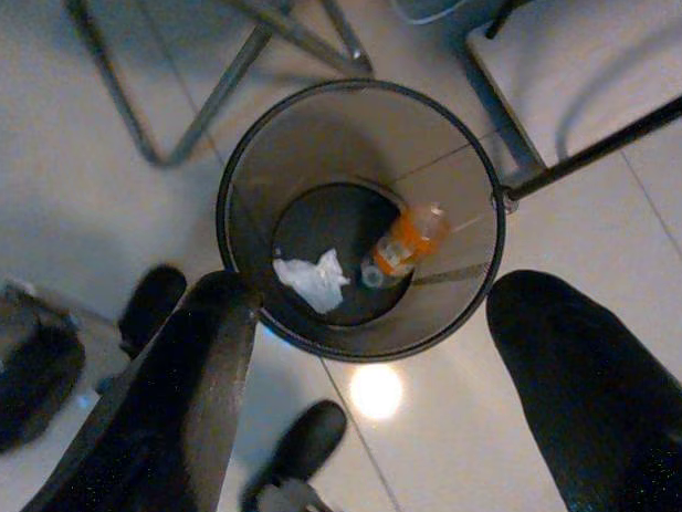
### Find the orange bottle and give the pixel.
(408, 241)

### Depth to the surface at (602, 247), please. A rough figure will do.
661 millimetres

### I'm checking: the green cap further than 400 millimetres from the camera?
I can't tell, because I don't see any green cap.

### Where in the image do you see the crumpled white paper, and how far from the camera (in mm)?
(312, 279), 597 millimetres

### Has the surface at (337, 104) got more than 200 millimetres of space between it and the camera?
Yes

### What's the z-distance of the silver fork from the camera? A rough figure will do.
This photo doesn't show any silver fork.

